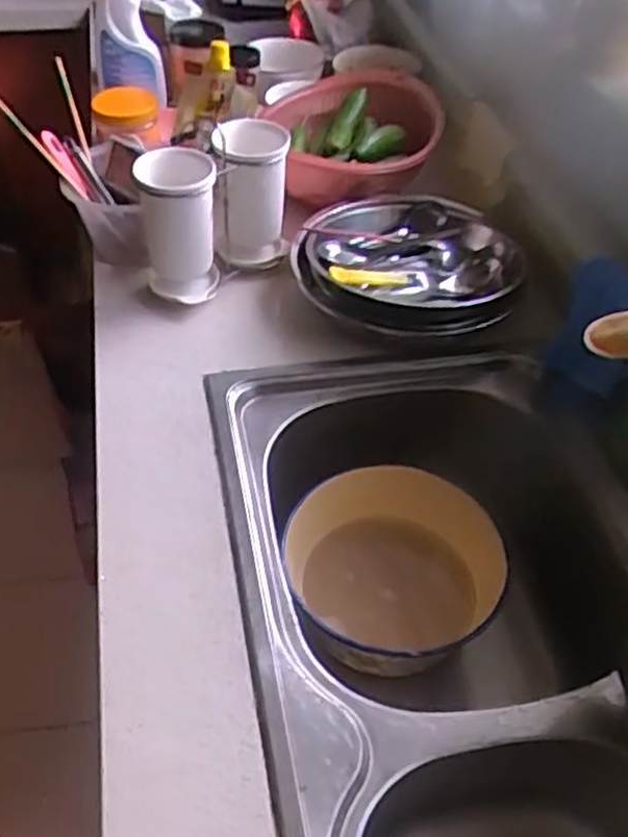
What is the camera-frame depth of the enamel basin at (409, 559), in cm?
78.0
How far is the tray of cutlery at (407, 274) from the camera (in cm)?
88.6
